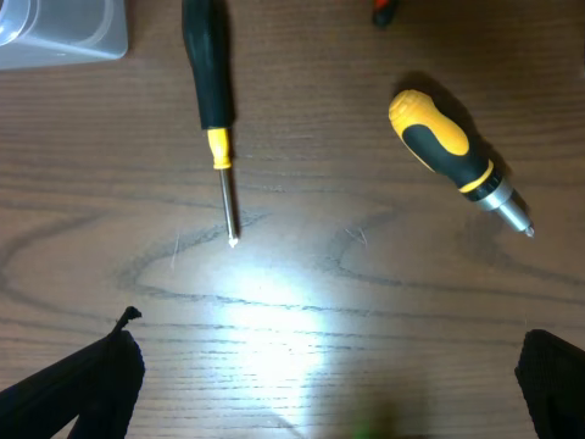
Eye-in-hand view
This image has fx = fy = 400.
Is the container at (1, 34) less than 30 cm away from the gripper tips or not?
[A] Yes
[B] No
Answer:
[A] Yes
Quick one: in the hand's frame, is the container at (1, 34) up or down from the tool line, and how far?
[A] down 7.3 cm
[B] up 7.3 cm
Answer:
[B] up 7.3 cm
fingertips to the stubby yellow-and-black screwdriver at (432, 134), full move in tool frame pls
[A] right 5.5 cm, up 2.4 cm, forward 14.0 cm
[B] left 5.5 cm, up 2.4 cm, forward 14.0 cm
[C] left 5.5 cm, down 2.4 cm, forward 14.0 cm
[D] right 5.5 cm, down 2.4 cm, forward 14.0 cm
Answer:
[A] right 5.5 cm, up 2.4 cm, forward 14.0 cm
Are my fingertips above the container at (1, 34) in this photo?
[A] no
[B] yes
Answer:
[A] no
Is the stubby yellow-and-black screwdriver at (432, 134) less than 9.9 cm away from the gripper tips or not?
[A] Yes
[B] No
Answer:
[B] No
